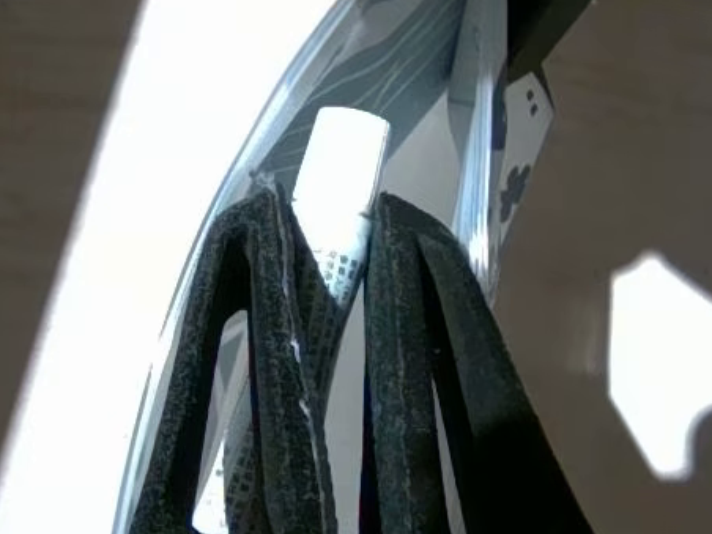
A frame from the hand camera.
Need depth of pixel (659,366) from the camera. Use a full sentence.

The estimated depth of pixel (659,366) from the camera is 22.5 cm.

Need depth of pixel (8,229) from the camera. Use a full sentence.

The estimated depth of pixel (8,229) from the camera is 28.4 cm.

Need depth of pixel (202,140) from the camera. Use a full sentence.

The estimated depth of pixel (202,140) from the camera is 27.1 cm.

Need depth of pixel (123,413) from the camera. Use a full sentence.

The estimated depth of pixel (123,413) from the camera is 26.0 cm.

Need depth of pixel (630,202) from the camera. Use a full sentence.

The estimated depth of pixel (630,202) from the camera is 23.5 cm.

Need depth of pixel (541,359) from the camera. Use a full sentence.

The estimated depth of pixel (541,359) from the camera is 23.2 cm.

